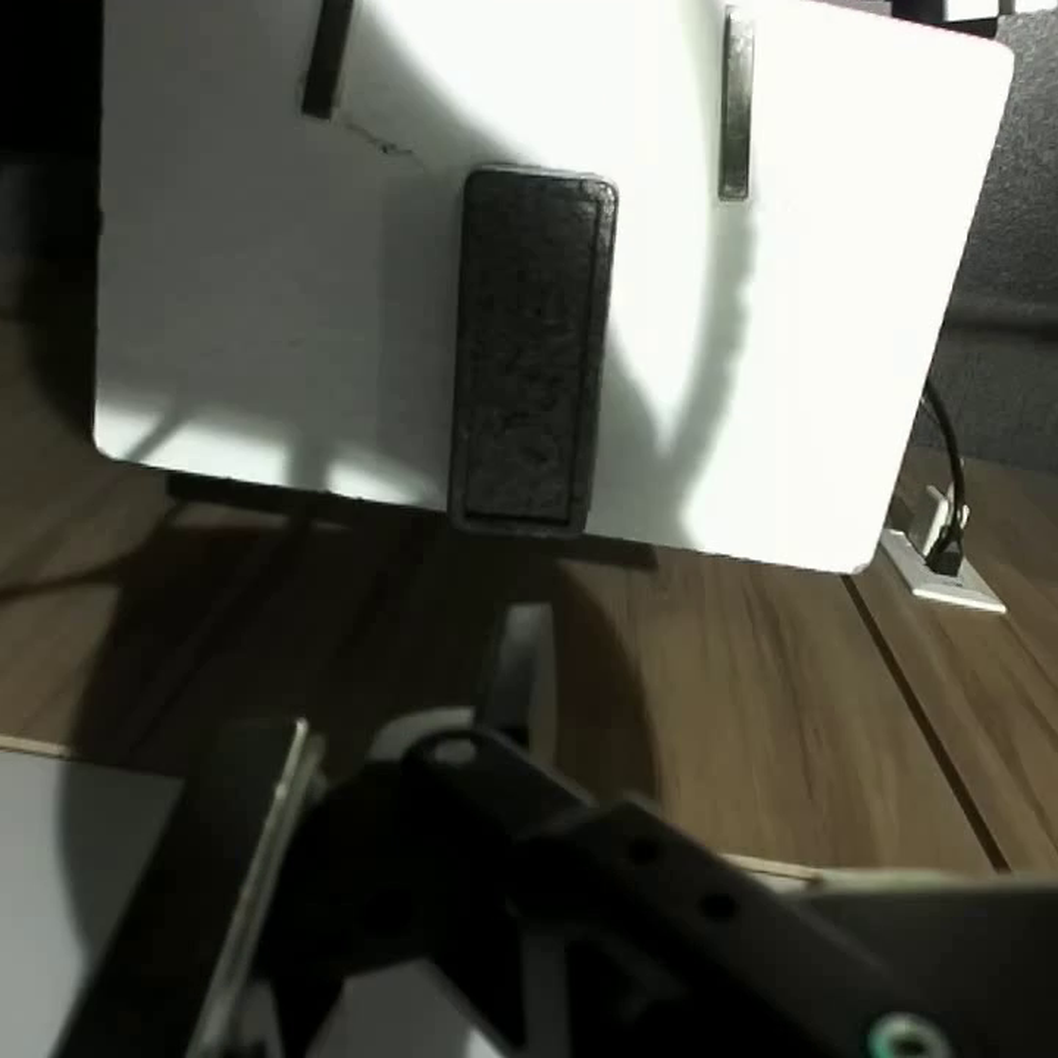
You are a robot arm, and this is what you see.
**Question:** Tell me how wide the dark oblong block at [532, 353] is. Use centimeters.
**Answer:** around 5.1 centimeters

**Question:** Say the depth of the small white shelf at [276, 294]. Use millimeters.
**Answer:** around 384 millimeters

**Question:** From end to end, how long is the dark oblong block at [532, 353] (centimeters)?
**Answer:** around 12.7 centimeters

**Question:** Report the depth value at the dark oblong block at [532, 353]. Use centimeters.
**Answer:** around 37.9 centimeters

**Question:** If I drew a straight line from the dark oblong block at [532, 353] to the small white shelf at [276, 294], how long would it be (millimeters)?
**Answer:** around 94 millimeters

